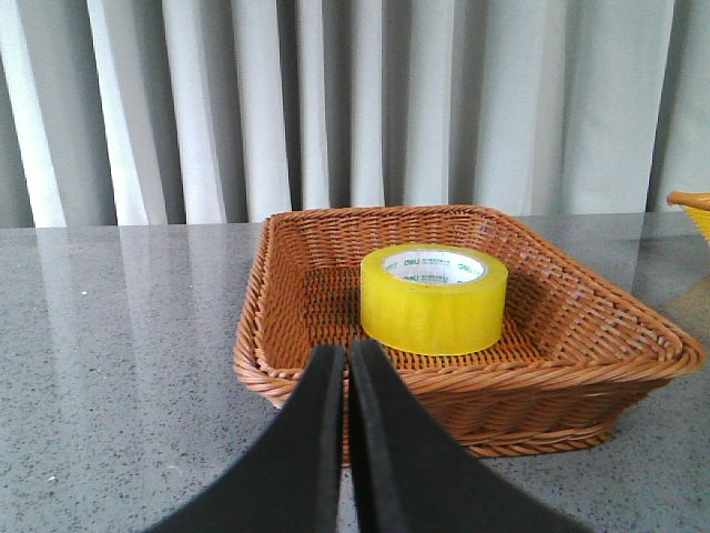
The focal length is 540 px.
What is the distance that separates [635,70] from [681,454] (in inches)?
22.60

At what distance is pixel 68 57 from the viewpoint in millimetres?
694

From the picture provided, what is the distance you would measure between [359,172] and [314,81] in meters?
0.14

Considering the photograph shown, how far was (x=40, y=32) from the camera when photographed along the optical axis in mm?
665

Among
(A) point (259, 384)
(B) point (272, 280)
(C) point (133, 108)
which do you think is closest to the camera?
(A) point (259, 384)

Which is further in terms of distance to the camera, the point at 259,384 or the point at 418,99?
the point at 418,99

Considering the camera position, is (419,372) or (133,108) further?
(133,108)

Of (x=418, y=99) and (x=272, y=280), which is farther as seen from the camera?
(x=418, y=99)

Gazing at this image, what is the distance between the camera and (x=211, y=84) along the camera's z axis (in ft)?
2.33

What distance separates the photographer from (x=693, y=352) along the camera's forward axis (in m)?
0.28

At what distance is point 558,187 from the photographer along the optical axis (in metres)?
0.80

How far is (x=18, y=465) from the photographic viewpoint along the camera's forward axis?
295mm

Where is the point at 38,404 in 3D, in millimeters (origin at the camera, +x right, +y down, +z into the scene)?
(-201, 103, 348)

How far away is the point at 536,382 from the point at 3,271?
566 mm

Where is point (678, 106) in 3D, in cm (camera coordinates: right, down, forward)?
(42.7, -18.0, 72.6)

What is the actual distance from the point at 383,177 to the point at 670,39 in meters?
0.41

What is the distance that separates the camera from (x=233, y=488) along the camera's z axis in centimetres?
6.5

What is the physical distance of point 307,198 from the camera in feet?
2.50

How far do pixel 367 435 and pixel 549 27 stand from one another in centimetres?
72.5

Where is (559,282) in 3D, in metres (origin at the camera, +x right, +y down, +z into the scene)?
(0.152, 0.030, 0.406)

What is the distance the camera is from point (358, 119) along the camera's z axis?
2.395ft

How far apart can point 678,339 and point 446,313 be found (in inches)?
5.35

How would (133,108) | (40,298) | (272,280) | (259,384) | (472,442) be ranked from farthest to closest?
(133,108)
(40,298)
(272,280)
(472,442)
(259,384)
